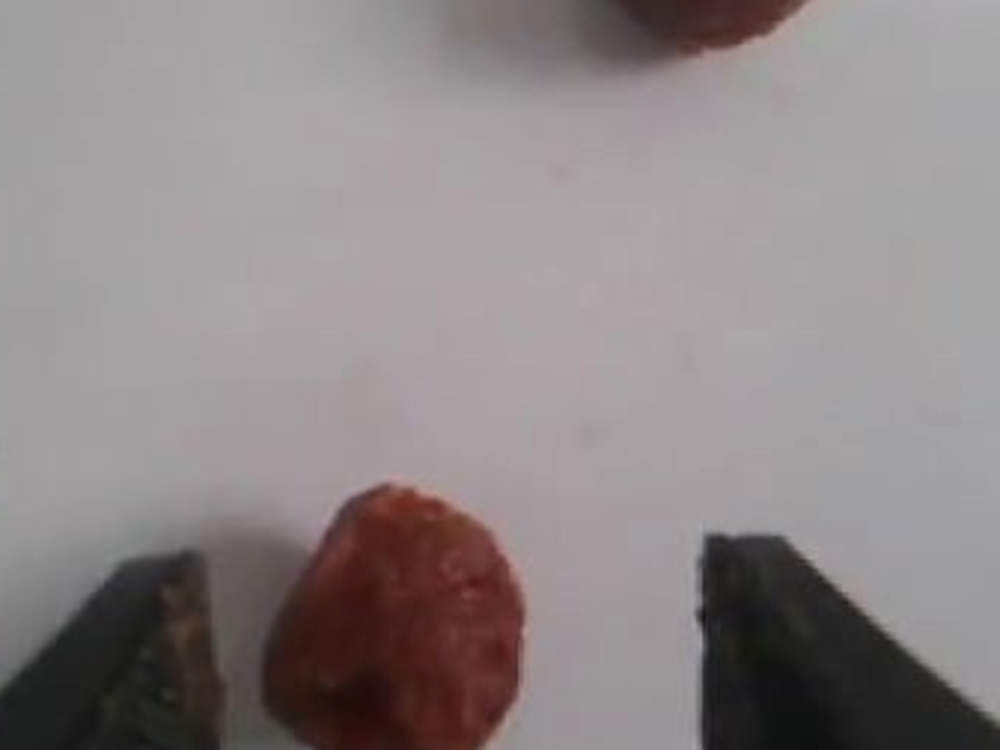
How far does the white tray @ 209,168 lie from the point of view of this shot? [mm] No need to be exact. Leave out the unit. 174
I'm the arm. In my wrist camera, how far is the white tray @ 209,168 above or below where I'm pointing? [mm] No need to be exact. up 21
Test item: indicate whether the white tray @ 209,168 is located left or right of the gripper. left
